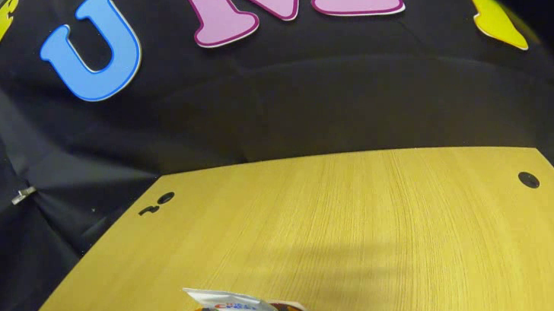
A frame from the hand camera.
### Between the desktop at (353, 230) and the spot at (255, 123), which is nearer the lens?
the desktop at (353, 230)

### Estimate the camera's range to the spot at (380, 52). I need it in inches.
approximately 15.4 inches

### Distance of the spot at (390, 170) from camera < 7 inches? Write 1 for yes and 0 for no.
0

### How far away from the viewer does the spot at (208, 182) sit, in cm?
approximately 60.6 centimeters

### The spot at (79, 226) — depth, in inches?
approximately 26.7 inches

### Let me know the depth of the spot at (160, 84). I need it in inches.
approximately 19.4 inches

